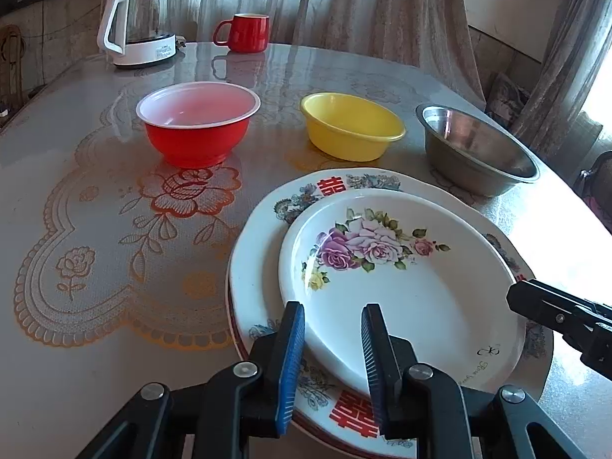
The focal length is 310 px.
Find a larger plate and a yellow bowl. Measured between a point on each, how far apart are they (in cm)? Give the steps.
Larger plate: pixel (330, 411), depth ≈ 10.4 cm
Yellow bowl: pixel (341, 112), depth ≈ 35.0 cm
Difference in the image plane ≈ 21.1 cm
Depth difference = 35.0 - 10.4 = 24.6 cm
Straight-line distance = √(difference in the image plane² + depth difference²) = √(21.1² + 24.6²) = 32.4 cm
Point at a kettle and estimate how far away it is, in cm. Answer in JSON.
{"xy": [144, 40], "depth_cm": 40.0}
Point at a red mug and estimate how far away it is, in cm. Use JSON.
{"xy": [250, 28], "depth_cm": 53.3}
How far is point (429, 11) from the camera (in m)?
1.424
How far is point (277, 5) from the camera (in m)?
1.378
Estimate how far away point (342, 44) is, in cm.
156.9
